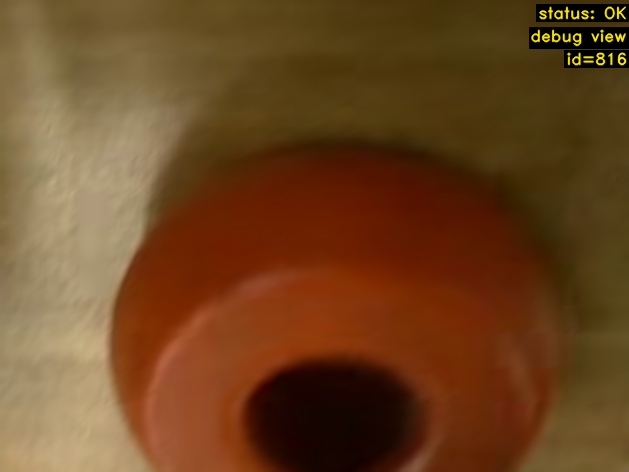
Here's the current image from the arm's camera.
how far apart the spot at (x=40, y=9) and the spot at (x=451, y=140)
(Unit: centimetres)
4.2 centimetres
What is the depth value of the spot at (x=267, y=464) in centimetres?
8.5 centimetres
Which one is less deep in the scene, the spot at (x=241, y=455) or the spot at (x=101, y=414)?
the spot at (x=241, y=455)
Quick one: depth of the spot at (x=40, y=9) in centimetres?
7.6 centimetres
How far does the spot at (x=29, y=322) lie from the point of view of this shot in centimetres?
9.9 centimetres
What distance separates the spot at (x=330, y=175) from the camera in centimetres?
7.7 centimetres
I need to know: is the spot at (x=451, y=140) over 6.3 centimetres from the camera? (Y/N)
Y
